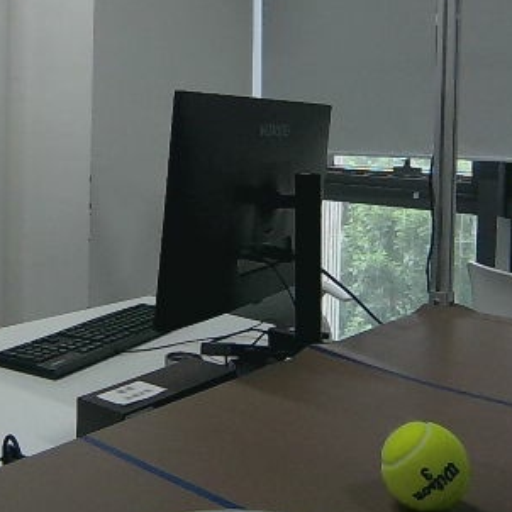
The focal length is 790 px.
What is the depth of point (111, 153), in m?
2.443
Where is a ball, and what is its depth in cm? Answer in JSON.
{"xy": [424, 456], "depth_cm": 61.6}
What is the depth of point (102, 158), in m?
2.419
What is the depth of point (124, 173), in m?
2.491
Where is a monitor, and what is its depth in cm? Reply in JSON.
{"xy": [236, 222], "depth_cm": 114.8}
